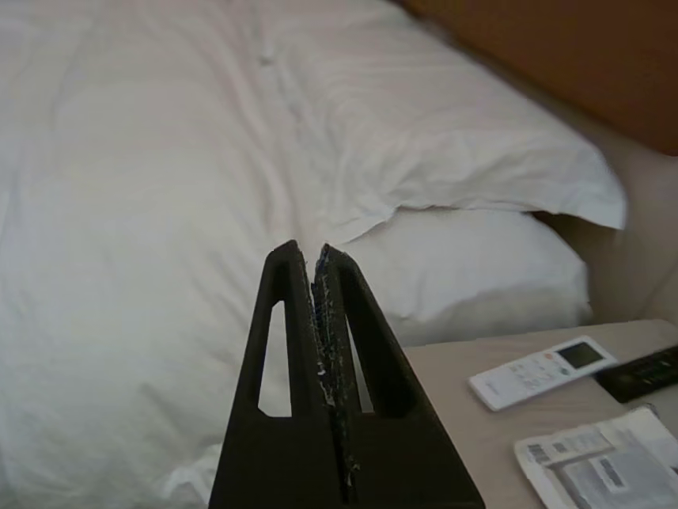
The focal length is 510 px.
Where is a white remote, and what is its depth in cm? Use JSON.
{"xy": [543, 371], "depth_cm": 61.5}
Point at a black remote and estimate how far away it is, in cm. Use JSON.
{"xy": [653, 368], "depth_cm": 62.6}
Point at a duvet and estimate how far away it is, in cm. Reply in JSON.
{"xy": [5, 235], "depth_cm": 61.2}
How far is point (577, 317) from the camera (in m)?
0.739
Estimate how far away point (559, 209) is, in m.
0.773
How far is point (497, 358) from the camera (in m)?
0.647
